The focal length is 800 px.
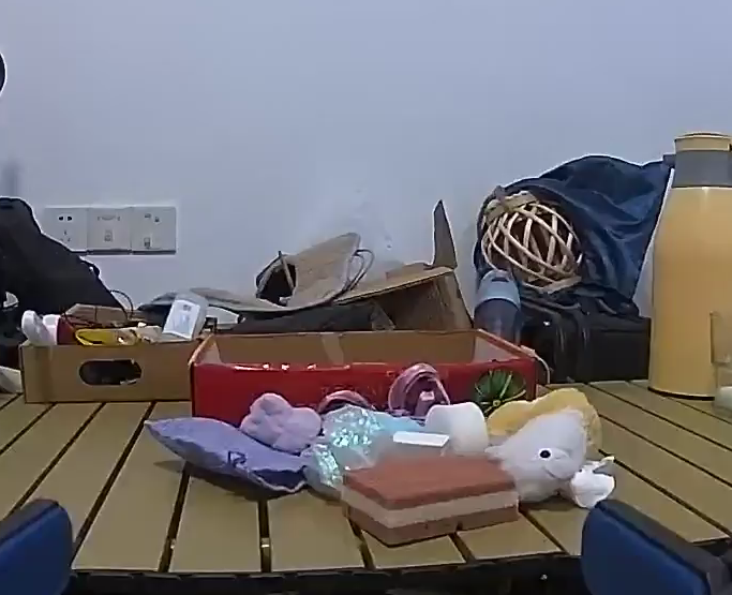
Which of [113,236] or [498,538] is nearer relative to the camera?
[498,538]

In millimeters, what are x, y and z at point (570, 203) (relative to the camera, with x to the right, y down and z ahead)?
(363, -167, 1380)

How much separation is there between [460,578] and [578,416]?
18.0 cm

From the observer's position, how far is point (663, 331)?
899 mm

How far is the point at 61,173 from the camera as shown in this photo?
1.417 metres

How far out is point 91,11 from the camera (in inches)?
55.13

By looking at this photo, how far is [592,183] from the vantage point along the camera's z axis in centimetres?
140.3

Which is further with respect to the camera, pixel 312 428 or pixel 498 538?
pixel 312 428

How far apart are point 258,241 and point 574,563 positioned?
111.9cm

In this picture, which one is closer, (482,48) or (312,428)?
(312,428)

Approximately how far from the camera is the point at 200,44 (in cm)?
143.7

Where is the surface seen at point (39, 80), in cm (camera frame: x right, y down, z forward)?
(-61.9, -41.6, 139.6)

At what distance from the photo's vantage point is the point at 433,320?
3.737 ft

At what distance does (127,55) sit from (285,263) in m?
0.544

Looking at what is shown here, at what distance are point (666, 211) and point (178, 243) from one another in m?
0.897

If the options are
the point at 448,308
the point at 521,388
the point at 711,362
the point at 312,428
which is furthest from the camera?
the point at 448,308

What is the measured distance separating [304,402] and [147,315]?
1.675 ft

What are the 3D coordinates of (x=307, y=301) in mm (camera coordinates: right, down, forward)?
(-79, 6, 1077)

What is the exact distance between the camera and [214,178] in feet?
4.789

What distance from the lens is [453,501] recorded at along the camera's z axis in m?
0.488

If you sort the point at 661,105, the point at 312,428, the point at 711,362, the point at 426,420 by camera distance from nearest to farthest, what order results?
the point at 312,428
the point at 426,420
the point at 711,362
the point at 661,105

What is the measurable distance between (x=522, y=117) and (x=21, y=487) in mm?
1237

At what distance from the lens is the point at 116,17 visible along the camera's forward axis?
1.408m
